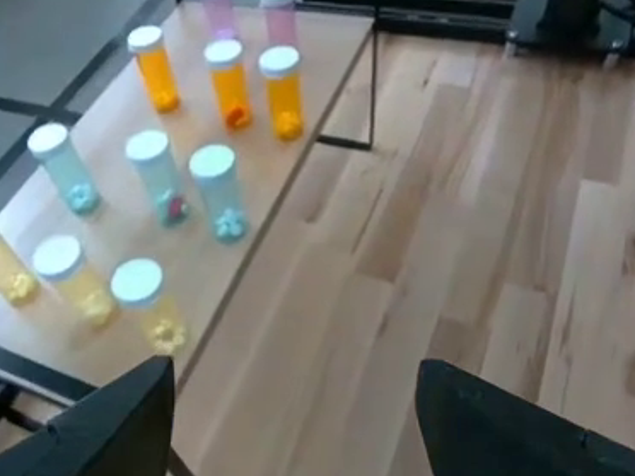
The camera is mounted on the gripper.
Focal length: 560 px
Which side of the white cap at (137, 277) do I nudge, left or right, so it ends up farther from the middle of the image?
Right.
In 'the white cap at (137, 277) is ___ the camera than the pink bottle at (224, 23)', which phrase, farther from or closer to, would make the sentence wrong?
Farther from.
Pulled directly away from the camera, would the white cap at (137, 277) lead the way ahead of the pink bottle at (224, 23)?
No.
